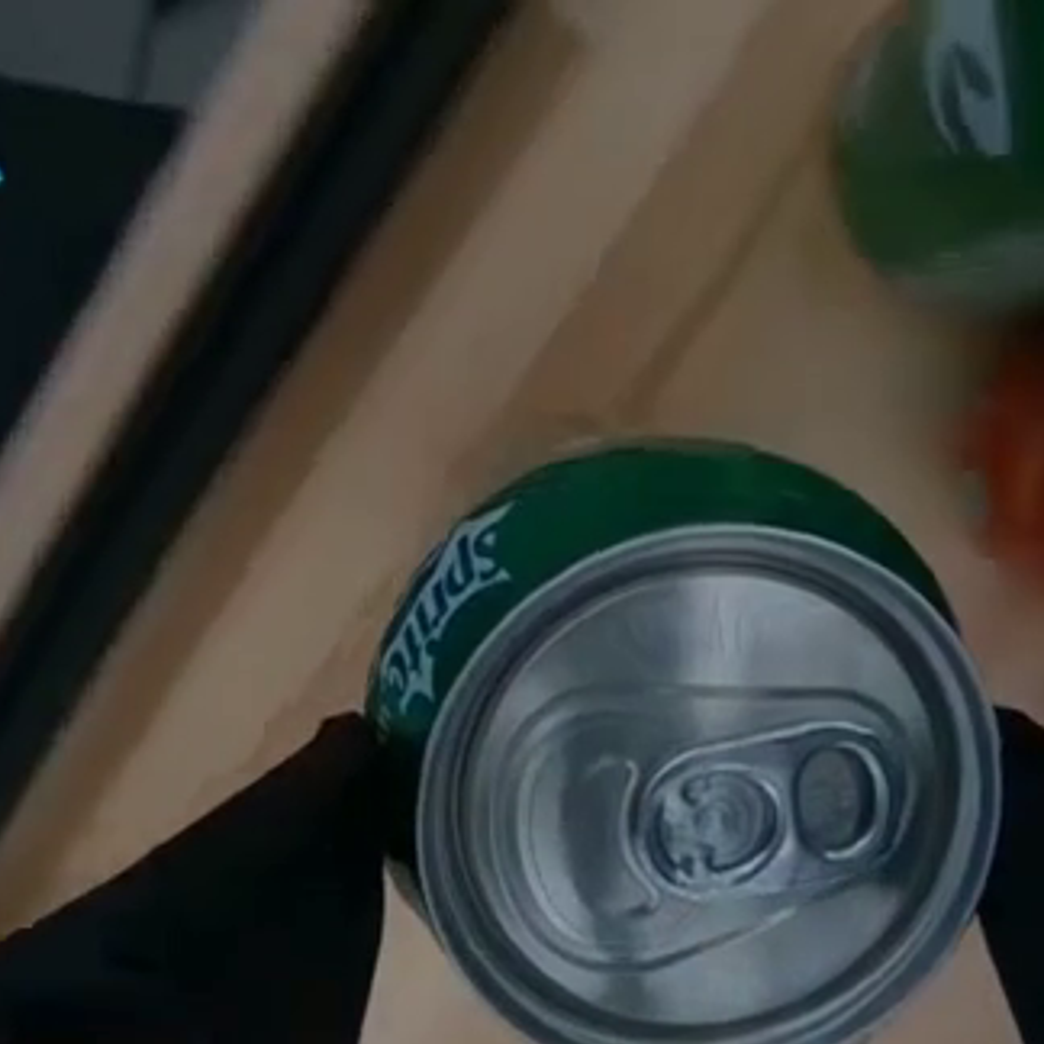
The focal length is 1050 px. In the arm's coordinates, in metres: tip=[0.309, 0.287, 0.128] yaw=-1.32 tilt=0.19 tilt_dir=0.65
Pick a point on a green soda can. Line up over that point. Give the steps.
Green soda can: pixel (681, 710)
Where the gripper would land: (651, 771)
Gap right in the picture ≈ 0.002 m
Gap up in the picture ≈ 0.011 m
Picture right, in the arm's axes = (cos(yaw), sin(yaw)) = (cos(-1.32), sin(-1.32)) = (0.248, -0.969)
Picture up, in the arm's axes = (-sin(yaw), cos(yaw)) = (0.969, 0.248)
Move = gap right × picture right + gap up × picture up = 0.002 × (0.248, -0.969) + 0.011 × (0.969, 0.248) = (0.011, 0.001) m
Target = tip + move = (0.309, 0.287) + (0.011, 0.001) = (0.320, 0.288) m
Distance to move = √(0.011² + 0.001²) = 0.011 m
Lined up to begin with (within 0.02 m)? 0.011 < 0.02, so yes
